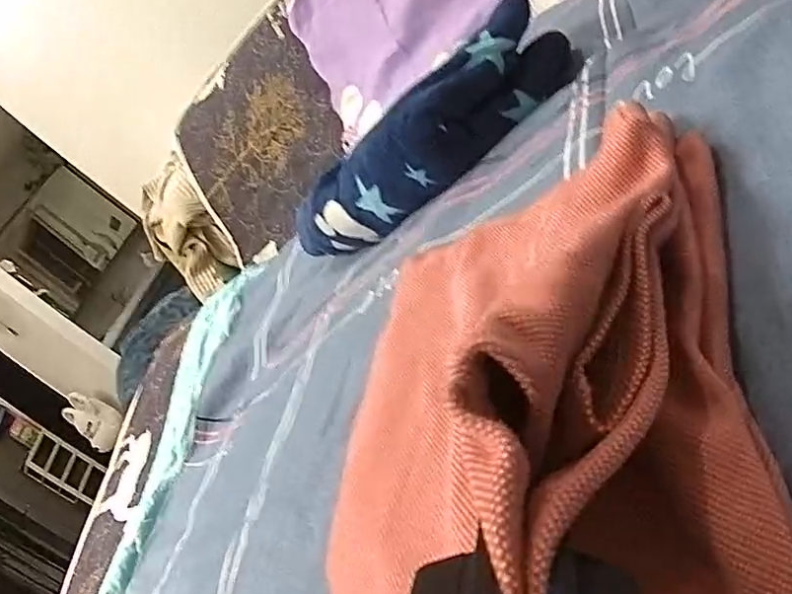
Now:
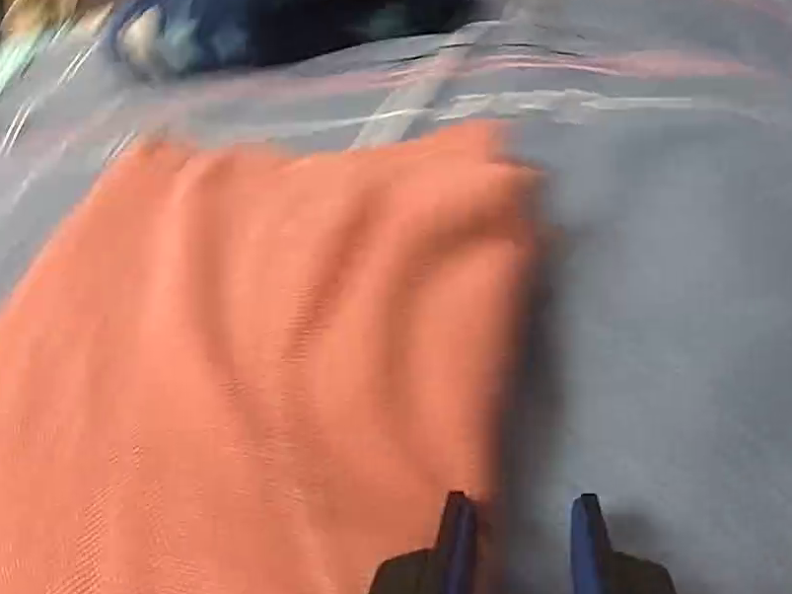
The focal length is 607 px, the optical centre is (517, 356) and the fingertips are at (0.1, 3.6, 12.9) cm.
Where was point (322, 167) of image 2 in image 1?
[548, 202]
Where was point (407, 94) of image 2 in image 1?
[579, 126]
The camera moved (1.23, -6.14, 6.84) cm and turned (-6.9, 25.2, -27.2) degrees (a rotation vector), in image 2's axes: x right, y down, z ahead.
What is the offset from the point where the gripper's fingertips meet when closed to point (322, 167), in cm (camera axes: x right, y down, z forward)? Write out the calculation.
Match in image 1: (548, 202)
Lens distortion: too large to triangulate
Estimated depth ≈ 21.0 cm
Right of the camera ≈ -7.3 cm
Down from the camera ≈ -7.1 cm
From the fingertips = (right, down, depth) − fingertips = (-7.3, -7.1, 21.0) − (0.1, 3.6, 12.9) = (-7.4, -10.7, 8.1) cm
Is that point where the fingertips would close? no
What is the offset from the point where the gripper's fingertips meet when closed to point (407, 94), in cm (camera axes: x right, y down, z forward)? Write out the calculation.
Match in image 1: (579, 126)
Lens distortion: too large to triangulate
Estimated depth ≈ 27.4 cm
Right of the camera ≈ -5.4 cm
Down from the camera ≈ -12.9 cm
From the fingertips = (right, down, depth) − fingertips = (-5.4, -12.9, 27.4) − (0.1, 3.6, 12.9) = (-5.5, -16.5, 14.5) cm
Is that point where the fingertips would close? no
